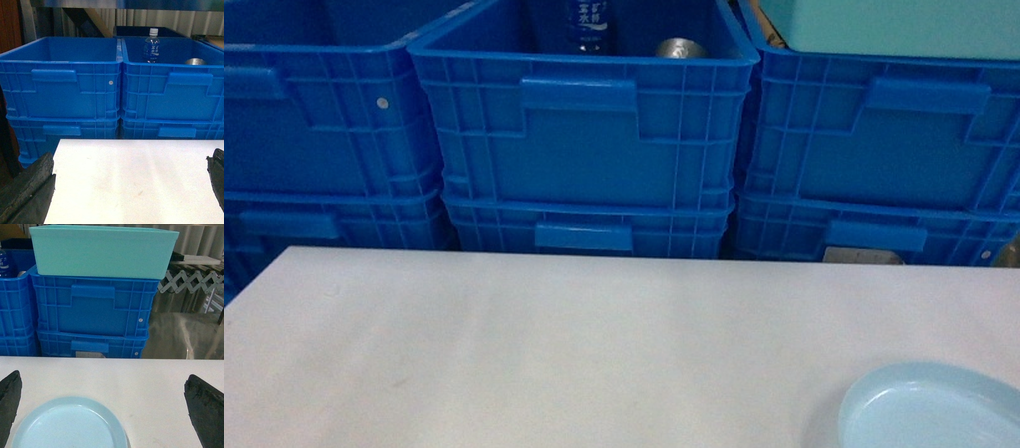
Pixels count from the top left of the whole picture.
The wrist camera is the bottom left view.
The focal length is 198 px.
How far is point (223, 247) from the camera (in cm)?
188.9
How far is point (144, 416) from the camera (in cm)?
38.4
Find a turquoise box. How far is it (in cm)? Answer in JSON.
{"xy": [101, 250], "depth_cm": 42.9}
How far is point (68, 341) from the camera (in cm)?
56.5
